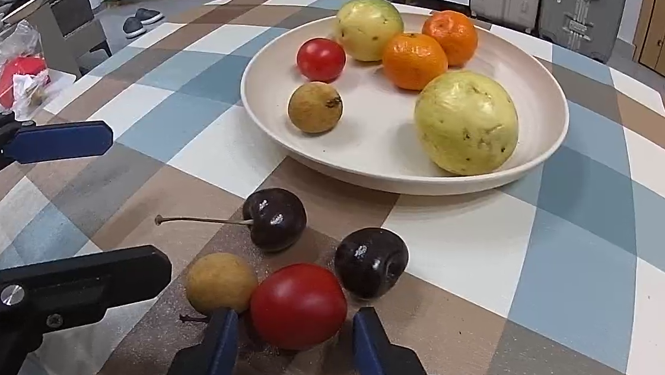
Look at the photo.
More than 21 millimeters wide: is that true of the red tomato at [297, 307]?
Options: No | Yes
Yes

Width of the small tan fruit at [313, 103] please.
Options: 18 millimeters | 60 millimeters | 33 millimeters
33 millimeters

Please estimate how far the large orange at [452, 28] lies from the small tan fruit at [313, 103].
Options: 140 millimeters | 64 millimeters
140 millimeters

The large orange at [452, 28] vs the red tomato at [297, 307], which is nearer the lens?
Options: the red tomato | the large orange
the red tomato

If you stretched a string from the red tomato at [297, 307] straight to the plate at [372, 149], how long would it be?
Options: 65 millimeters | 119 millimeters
119 millimeters

